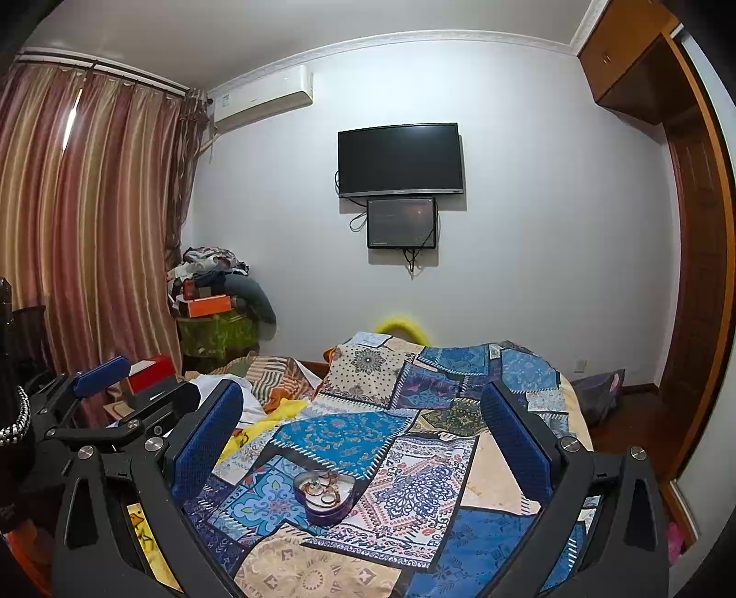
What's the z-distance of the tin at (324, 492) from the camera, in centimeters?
~36.9 centimeters
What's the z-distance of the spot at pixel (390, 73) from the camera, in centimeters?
~141.0 centimeters
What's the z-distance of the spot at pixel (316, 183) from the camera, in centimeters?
~171.2 centimeters
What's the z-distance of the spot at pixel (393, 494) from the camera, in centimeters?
~34.4 centimeters
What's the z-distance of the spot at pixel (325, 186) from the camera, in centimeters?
~169.8 centimeters
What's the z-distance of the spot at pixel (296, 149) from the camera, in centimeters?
~170.6 centimeters
